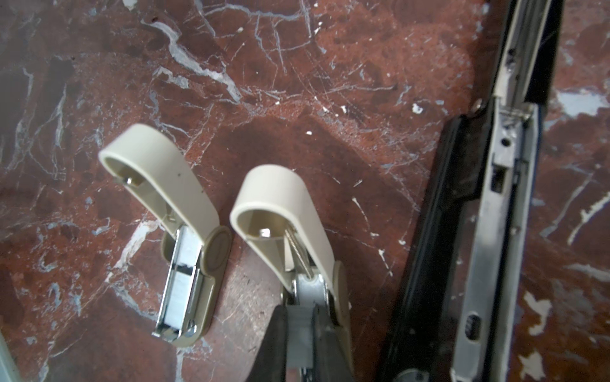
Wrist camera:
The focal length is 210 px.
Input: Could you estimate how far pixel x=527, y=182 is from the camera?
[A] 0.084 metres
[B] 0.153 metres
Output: [A] 0.084 metres
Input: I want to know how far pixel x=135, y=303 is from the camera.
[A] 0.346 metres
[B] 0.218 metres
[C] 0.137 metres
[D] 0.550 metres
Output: [C] 0.137 metres
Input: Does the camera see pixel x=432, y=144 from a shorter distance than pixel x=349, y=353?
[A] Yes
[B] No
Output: [B] No
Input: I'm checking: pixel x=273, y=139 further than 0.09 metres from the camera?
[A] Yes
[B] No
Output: [A] Yes
